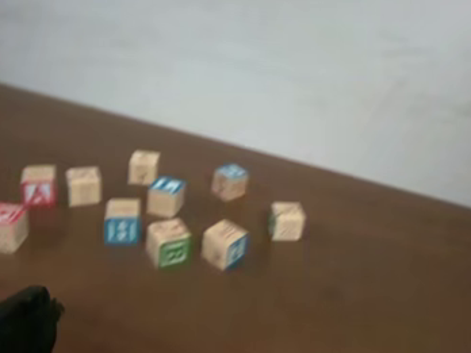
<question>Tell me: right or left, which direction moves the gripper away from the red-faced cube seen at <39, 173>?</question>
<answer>right</answer>
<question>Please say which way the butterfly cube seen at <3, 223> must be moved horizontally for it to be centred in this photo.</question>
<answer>right</answer>
